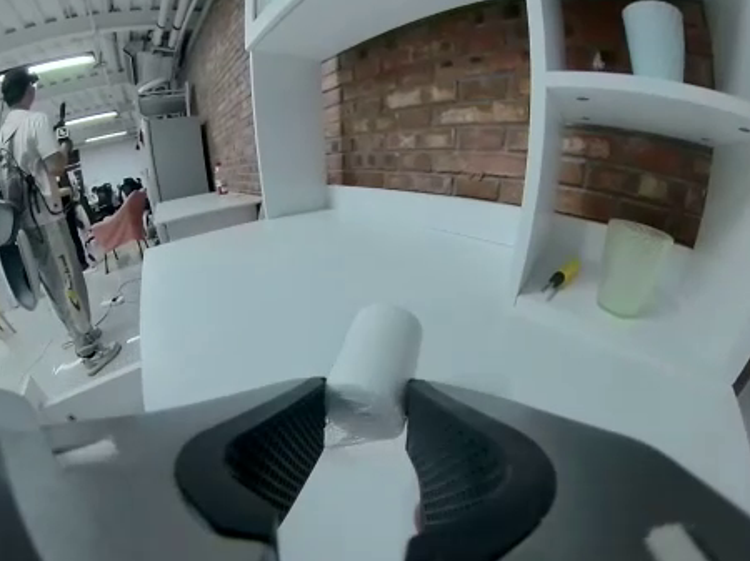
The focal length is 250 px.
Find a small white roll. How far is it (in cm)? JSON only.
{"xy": [374, 367], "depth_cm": 10.1}
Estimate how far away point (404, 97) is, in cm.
62.0
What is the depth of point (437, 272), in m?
0.37
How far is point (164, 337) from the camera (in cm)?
23.5
